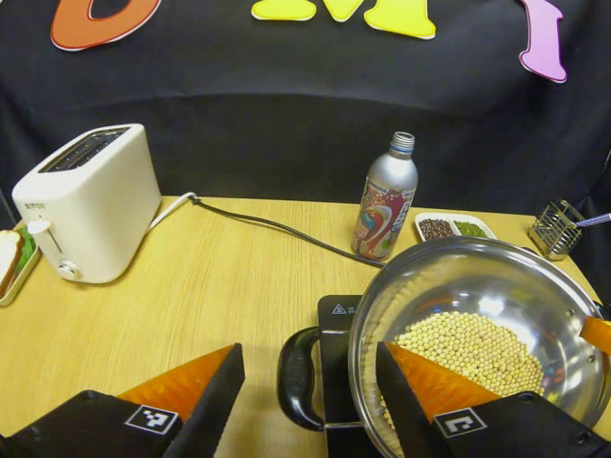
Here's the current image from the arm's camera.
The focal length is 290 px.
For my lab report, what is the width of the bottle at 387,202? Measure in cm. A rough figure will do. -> 6 centimetres
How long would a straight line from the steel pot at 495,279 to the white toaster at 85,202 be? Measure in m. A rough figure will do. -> 0.43 metres
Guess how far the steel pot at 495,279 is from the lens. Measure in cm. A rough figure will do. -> 25 centimetres
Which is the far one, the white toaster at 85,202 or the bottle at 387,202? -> the bottle
